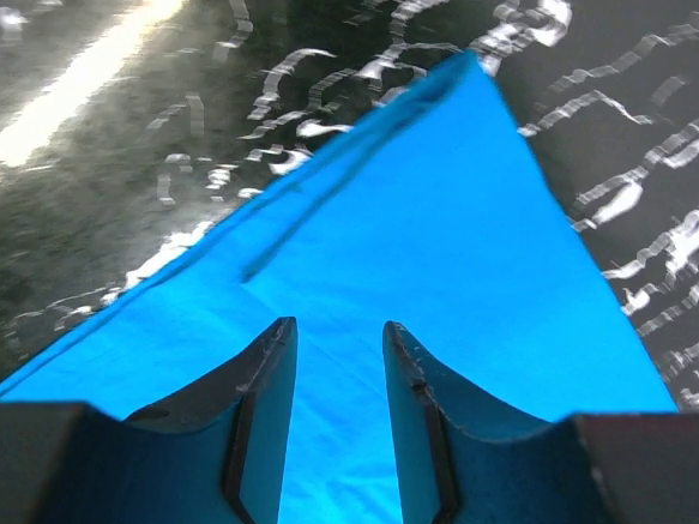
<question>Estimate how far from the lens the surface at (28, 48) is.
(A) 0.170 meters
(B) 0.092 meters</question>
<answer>(A)</answer>
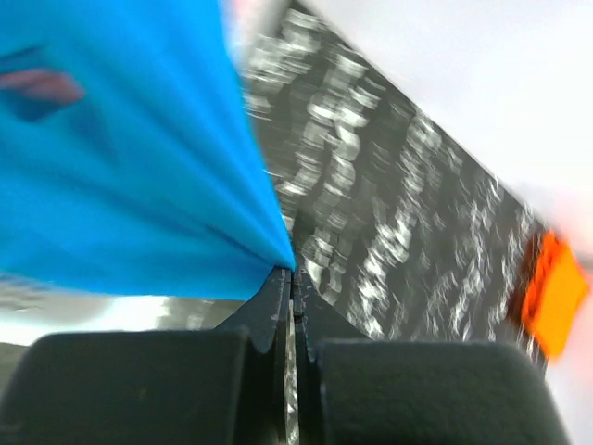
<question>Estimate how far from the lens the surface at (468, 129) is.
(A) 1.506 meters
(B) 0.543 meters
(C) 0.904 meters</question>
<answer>(B)</answer>
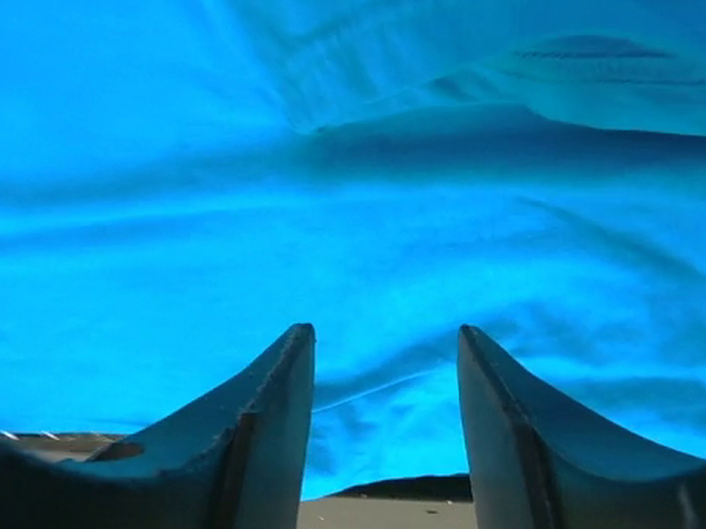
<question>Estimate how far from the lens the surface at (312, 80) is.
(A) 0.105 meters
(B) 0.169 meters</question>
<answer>(B)</answer>
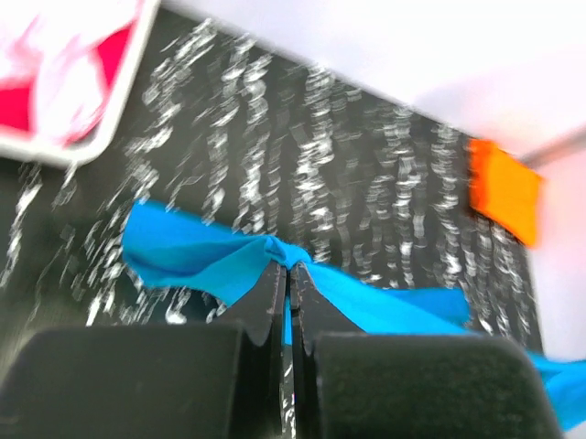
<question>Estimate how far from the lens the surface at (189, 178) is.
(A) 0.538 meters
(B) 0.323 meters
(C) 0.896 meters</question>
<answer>(A)</answer>
